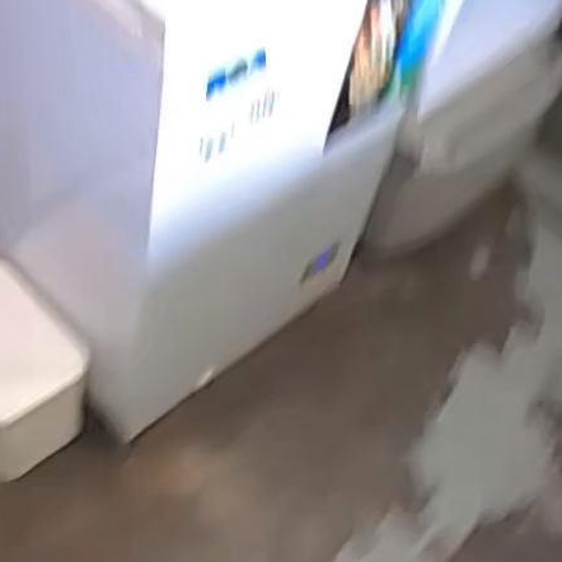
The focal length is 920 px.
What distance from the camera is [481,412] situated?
1752 millimetres

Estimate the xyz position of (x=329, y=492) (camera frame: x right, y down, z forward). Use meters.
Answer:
(0.084, 0.366, 1.601)

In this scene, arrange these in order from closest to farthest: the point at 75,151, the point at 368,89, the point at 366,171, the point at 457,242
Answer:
1. the point at 368,89
2. the point at 75,151
3. the point at 366,171
4. the point at 457,242

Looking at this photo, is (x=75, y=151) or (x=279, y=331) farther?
(x=279, y=331)

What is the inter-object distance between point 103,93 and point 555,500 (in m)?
1.04

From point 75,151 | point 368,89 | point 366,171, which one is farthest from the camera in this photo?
point 366,171

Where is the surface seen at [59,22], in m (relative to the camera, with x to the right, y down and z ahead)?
(-0.308, -0.359, 1.255)

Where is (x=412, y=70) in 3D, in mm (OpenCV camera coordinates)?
(195, -315, 1403)

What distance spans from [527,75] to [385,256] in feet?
1.58

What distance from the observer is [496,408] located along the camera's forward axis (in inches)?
69.12

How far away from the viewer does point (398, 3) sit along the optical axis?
1195 mm

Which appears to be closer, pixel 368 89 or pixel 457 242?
pixel 368 89

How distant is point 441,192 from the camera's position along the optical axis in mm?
1789

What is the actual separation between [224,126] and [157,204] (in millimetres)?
139

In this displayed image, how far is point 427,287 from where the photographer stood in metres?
1.87

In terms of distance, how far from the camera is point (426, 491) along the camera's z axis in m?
1.64

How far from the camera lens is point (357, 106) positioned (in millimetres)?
1320

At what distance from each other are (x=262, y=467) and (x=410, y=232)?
0.55 metres

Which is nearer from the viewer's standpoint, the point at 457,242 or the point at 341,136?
the point at 341,136

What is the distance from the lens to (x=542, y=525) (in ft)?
5.37

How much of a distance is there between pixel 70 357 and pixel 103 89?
0.41 m

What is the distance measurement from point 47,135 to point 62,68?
0.15 m

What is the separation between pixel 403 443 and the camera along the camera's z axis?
1.69 meters
